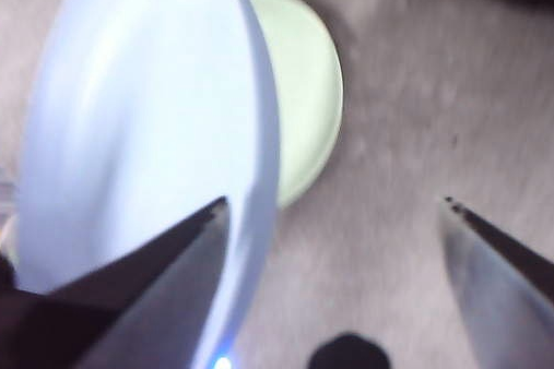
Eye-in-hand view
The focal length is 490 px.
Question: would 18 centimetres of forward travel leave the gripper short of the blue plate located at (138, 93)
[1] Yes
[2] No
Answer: [2]

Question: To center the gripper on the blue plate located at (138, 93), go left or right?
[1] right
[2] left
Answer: [2]

